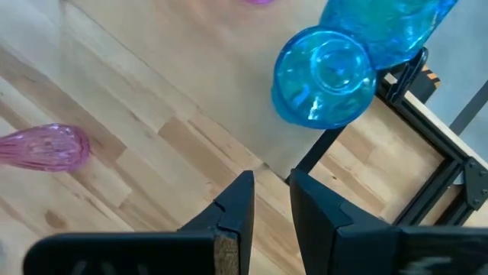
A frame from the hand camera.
<question>Suppose a pointer is wrongly resting on the pink vase at (46, 147) instead of the blue vase at (324, 84). To fix it, should it slide right or left in the picture?</question>
<answer>right</answer>
<question>From the camera's view, which side of the blue vase at (324, 84) should I push, right or left, to slide it toward the pink vase at (46, 147)?</question>
<answer>right</answer>
<question>If a horizontal line sweeps up the photo from its bottom edge, which would it touch first, the blue vase at (324, 84) or the pink vase at (46, 147)?</question>
<answer>the pink vase</answer>
